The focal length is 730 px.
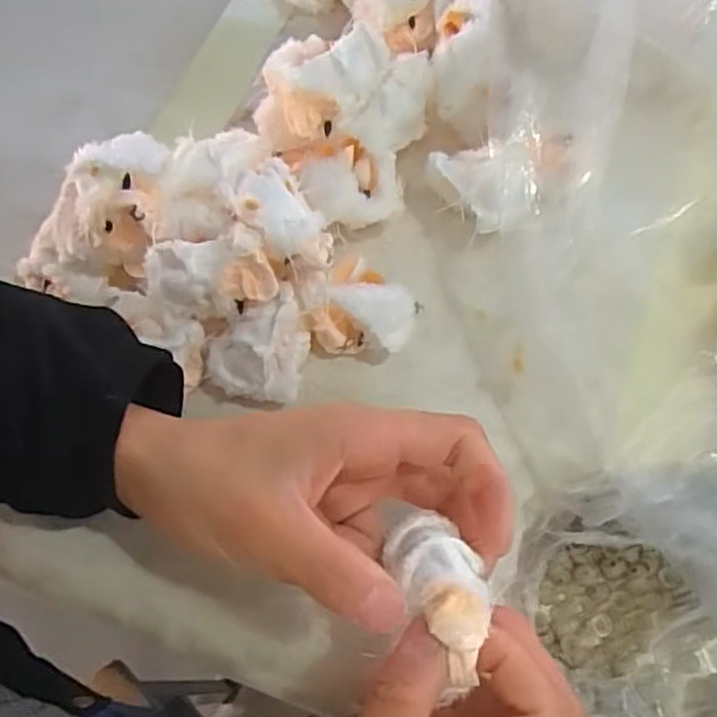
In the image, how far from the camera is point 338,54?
1.239ft

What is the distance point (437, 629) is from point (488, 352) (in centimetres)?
17.0

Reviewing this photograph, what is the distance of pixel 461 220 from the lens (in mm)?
420

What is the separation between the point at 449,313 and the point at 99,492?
201 mm

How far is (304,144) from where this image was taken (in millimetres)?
401

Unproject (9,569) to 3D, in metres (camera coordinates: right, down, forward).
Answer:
(-0.161, 0.097, 0.334)

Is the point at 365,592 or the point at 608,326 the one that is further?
the point at 608,326

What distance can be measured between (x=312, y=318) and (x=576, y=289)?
14.5 cm

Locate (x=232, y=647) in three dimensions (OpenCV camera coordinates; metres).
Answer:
(-0.055, 0.127, 0.319)

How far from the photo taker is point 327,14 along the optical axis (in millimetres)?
492

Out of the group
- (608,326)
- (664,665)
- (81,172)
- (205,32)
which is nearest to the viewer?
(664,665)

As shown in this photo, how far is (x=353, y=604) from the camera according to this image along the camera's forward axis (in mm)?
245

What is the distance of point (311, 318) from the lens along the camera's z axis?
14.04 inches

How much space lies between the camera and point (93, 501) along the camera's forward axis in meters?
0.305

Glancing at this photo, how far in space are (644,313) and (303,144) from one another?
0.665 feet

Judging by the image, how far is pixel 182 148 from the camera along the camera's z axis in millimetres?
374

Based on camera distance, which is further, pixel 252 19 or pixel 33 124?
pixel 252 19

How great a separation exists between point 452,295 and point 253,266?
11.8 cm

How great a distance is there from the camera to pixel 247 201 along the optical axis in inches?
13.05

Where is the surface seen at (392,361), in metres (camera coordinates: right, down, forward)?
(0.018, 0.002, 0.382)

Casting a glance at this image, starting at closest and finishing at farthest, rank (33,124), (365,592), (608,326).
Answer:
(365,592) < (608,326) < (33,124)

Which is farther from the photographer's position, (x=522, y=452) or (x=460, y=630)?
(x=522, y=452)

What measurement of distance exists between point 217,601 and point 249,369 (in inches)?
4.21
